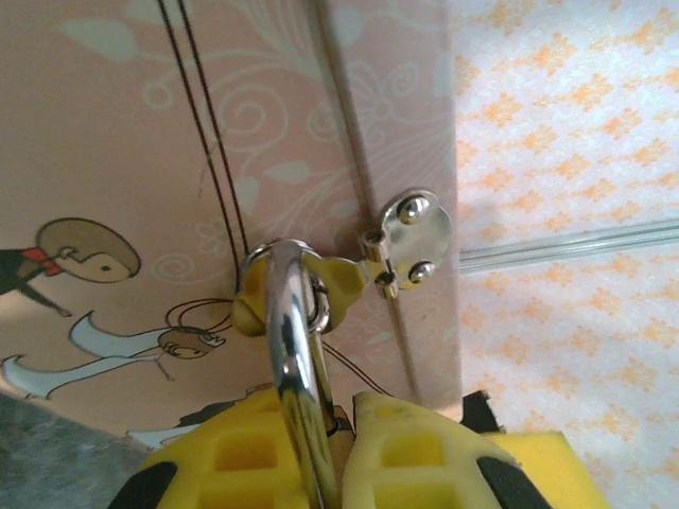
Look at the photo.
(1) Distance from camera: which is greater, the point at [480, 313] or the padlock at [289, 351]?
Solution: the point at [480, 313]
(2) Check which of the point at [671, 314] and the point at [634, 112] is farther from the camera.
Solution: the point at [671, 314]
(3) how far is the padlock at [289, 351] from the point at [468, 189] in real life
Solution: ~74.9 cm
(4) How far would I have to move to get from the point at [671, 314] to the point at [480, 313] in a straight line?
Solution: ~32.7 cm
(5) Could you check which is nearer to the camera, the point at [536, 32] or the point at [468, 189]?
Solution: the point at [536, 32]
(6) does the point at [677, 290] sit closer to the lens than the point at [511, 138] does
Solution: no
